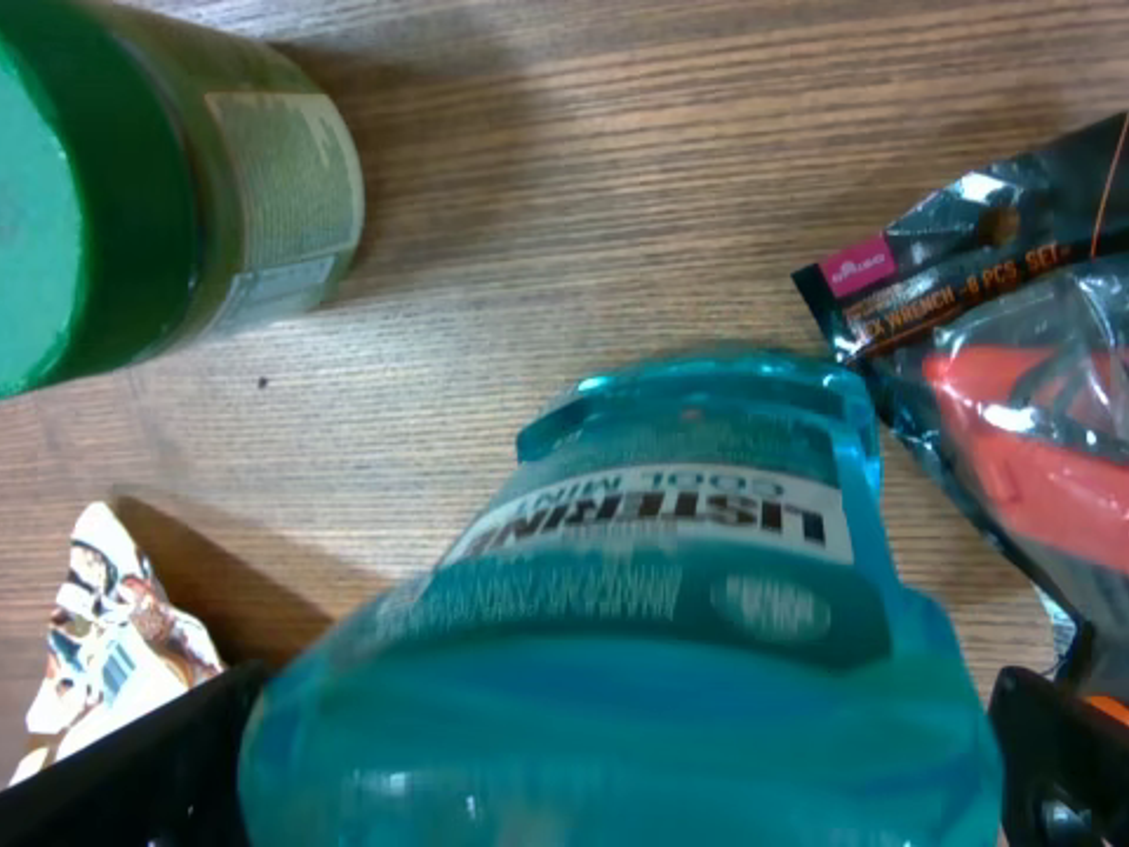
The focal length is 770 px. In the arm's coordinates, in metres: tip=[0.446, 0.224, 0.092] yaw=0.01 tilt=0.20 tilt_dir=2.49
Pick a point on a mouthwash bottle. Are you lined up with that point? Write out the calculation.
Mouthwash bottle: at (664, 671)
Spot straight below the gripper: (699, 439)
Error right in the picture ≈ 0.006 m (measured in the arm's xy plane; from this camera angle, the point appears left of the landing spot)
Error up in the picture ≈ 0.020 m (measured in the arm's xy plane; from this camera angle, the point appears below the landing spot)
Picture right, in the arm's axes = (cos(yaw), sin(yaw)) = (cos(0.01), sin(0.01)) = (1.000, 0.010)
Picture up, in the arm's axes = (-sin(yaw), cos(yaw)) = (-0.010, 1.000)
Move = error right × picture right + error up × picture up = 0.006 × (1.000, 0.010) + 0.020 × (-0.010, 1.000) = (0.006, 0.020) m
New position = tip + move = (0.446, 0.224) + (0.006, 0.020) = (0.452, 0.244) m
Distance to move = √(0.006² + 0.020²) = 0.021 m
Lined up (within 0.02 m)? 0.021 ≥ 0.02, so no
